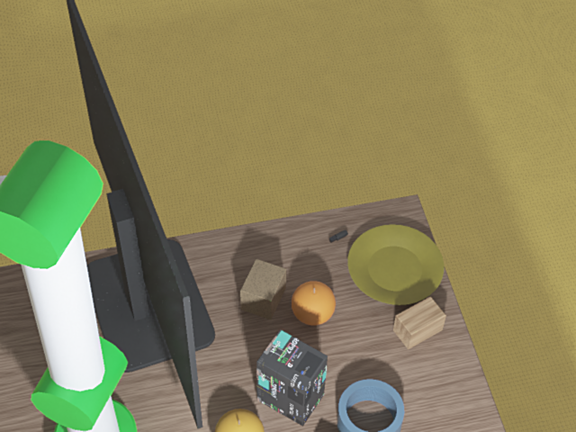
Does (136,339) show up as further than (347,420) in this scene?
Yes

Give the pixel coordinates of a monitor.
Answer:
(139, 251)

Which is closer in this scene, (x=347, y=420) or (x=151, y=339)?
(x=347, y=420)

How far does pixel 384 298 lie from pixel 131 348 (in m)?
0.415

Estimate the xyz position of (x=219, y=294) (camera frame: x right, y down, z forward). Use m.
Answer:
(-0.113, 0.130, 1.819)

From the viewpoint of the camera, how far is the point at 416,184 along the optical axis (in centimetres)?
286.9

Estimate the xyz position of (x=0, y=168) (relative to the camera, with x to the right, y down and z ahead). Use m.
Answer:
(-0.748, -0.123, 2.875)

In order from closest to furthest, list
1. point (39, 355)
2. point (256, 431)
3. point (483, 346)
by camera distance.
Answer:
1. point (256, 431)
2. point (39, 355)
3. point (483, 346)

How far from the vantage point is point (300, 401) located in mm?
1623

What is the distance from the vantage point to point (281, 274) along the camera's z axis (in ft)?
5.817

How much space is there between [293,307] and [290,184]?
1126mm

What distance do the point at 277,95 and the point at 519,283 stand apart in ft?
2.781

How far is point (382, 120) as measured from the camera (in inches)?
118.00

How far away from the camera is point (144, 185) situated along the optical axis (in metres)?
1.386

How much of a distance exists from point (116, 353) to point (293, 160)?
1473mm

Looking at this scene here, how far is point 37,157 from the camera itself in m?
1.147

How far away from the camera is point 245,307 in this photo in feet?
5.874

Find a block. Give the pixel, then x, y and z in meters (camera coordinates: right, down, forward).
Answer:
[418,322], at (0.206, 0.168, 1.738)

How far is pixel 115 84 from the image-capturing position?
305.8 cm
